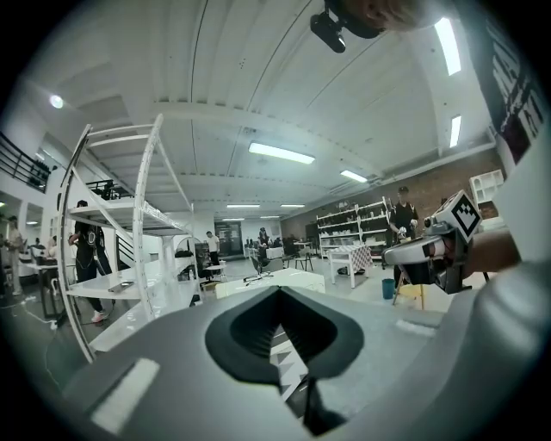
Query: At what distance from the camera does the surface at x=312, y=198 appear? Tell me briefly.
Result: The estimated depth of the surface at x=312, y=198 from the camera is 533 centimetres.
Query: In three-dimensional space, how far apart are the surface at x=264, y=183 and the surface at x=321, y=276? Tell me briefly.
Result: The straight-line distance between the surface at x=264, y=183 and the surface at x=321, y=276 is 355 centimetres.
Query: If I'm looking through this camera, how far away is the surface at x=321, y=276? Tell me briefly.
Result: Looking through the camera, the surface at x=321, y=276 is about 52 centimetres away.
